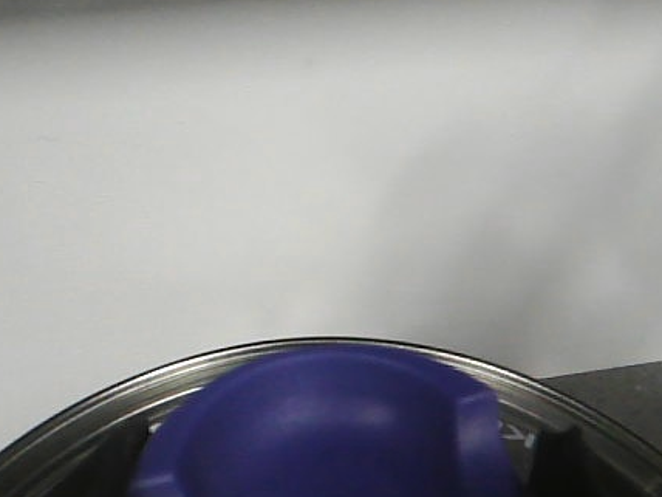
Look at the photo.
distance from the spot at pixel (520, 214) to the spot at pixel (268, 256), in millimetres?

147 mm

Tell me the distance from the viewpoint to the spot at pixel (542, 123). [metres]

0.409 m

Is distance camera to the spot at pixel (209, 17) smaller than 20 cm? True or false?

False

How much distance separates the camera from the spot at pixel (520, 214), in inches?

17.2 in

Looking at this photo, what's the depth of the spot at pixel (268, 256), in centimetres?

42.5 cm

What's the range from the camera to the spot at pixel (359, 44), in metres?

0.372 m

